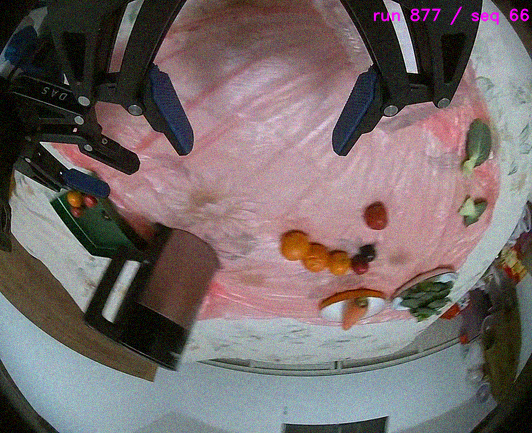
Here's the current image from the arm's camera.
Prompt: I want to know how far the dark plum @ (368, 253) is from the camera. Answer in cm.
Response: That's 28.4 cm.

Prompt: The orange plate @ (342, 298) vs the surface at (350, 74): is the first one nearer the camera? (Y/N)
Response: N

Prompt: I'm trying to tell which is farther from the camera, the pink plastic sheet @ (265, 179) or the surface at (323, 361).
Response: Farther: the surface at (323, 361)

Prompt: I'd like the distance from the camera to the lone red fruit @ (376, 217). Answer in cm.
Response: It's about 23.0 cm away.

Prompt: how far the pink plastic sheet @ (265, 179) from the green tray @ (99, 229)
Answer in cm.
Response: roughly 45.4 cm

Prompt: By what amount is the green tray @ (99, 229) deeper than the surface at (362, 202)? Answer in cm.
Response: The green tray @ (99, 229) is farther by 15.0 cm.

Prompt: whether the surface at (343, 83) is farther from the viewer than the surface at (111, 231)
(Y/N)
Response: N

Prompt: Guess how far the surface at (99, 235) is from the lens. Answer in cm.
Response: 41.3 cm from the camera.

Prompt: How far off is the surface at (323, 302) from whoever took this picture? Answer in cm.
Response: It's about 43.3 cm away.

